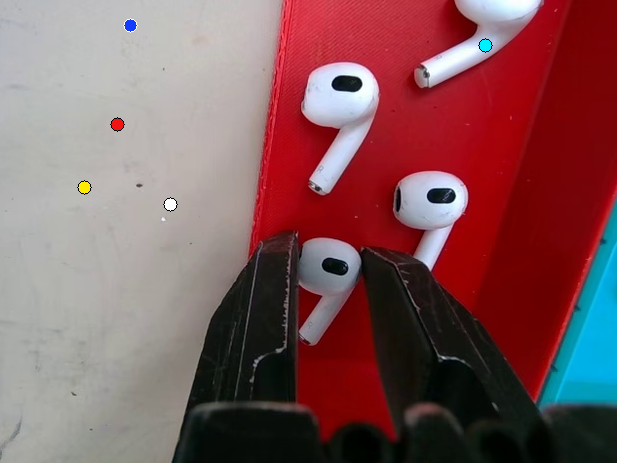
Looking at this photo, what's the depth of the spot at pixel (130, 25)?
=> Approximately 9.0 cm.
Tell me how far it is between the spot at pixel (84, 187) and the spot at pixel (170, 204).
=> Approximately 2.2 cm.
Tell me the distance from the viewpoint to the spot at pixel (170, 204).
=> Approximately 10.2 cm.
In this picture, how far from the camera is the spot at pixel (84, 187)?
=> Approximately 9.9 cm.
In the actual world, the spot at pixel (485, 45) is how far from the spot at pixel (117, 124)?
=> Approximately 9.2 cm.
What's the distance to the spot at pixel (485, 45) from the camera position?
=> Approximately 9.1 cm.
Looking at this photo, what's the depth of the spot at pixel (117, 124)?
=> Approximately 9.6 cm.
